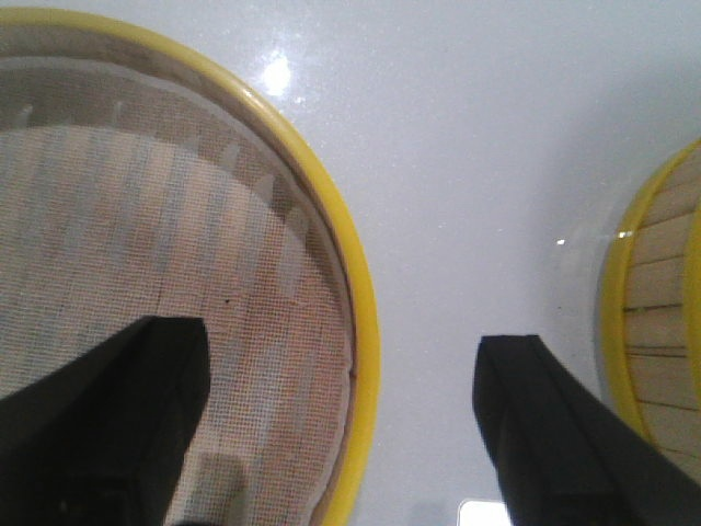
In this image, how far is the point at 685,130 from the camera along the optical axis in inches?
10.39

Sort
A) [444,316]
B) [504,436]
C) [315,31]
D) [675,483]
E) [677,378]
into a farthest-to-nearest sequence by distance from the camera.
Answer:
[315,31], [444,316], [677,378], [504,436], [675,483]

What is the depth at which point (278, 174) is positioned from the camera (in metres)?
0.202

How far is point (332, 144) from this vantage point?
0.244m

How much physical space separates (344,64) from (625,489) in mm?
219

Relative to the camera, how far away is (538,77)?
0.859 feet

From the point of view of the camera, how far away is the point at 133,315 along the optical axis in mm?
203

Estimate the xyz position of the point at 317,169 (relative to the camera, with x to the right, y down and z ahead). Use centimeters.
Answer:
(-1.1, -2.3, 17.8)

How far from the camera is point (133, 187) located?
0.687 ft

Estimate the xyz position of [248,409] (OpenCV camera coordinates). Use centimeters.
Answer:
(-3.7, 6.2, 19.5)

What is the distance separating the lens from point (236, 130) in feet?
0.657

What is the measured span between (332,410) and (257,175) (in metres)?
0.092

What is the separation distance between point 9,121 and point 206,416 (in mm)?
134

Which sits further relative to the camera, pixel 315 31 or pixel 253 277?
pixel 315 31

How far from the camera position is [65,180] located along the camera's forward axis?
0.207m

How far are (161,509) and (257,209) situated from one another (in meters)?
0.136

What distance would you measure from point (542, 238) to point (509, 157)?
0.041m

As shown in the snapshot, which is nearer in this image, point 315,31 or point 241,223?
point 241,223

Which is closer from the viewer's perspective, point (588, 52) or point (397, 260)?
point (397, 260)

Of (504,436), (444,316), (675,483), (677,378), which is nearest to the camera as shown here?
(675,483)

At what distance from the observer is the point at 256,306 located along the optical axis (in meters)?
0.205

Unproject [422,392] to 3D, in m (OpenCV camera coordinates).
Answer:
(0.030, 0.065, 0.225)

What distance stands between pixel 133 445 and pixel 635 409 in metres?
0.203
